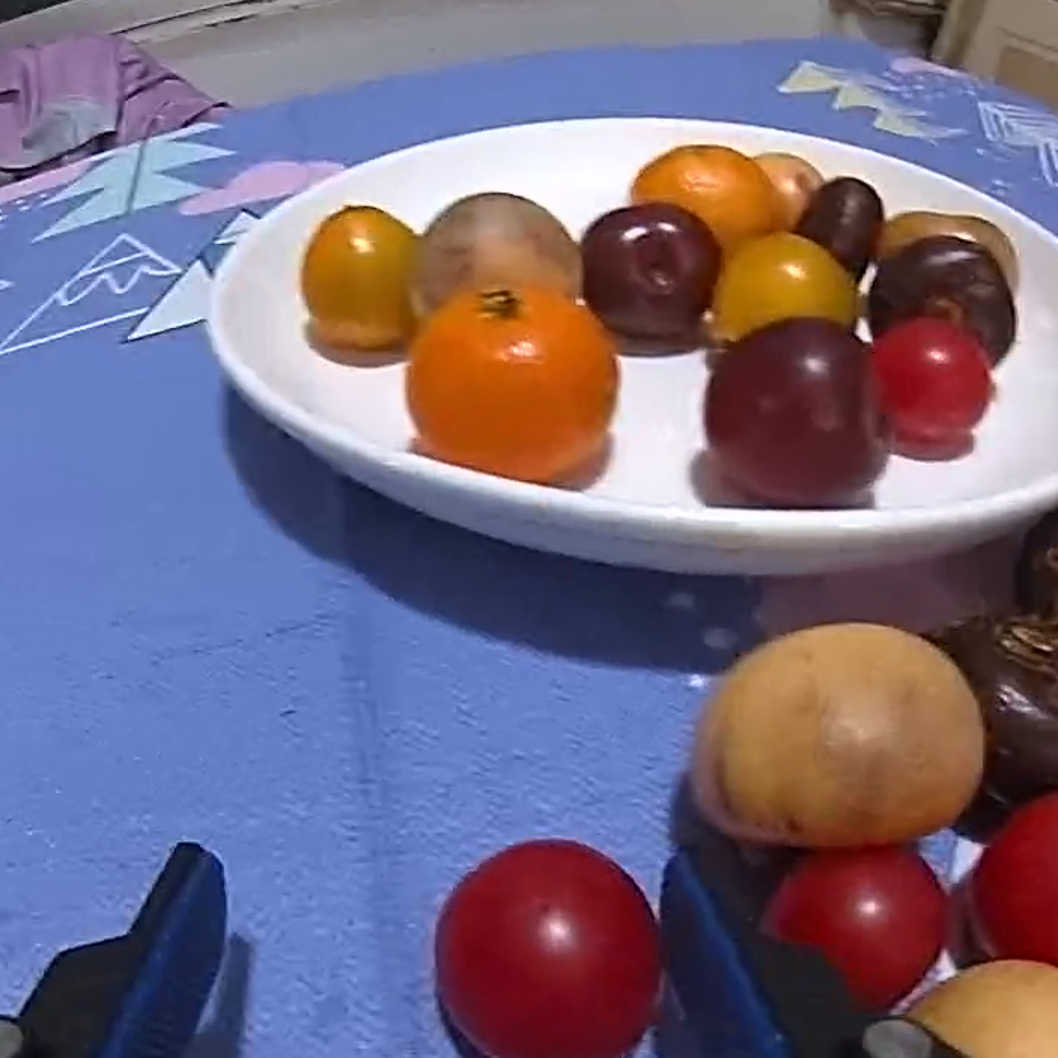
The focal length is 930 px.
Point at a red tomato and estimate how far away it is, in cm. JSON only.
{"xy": [548, 944], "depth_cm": 10.9}
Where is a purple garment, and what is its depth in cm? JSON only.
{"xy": [30, 109], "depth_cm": 84.9}
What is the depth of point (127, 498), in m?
0.23
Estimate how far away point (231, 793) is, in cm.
16.3
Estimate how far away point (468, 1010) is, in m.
0.11
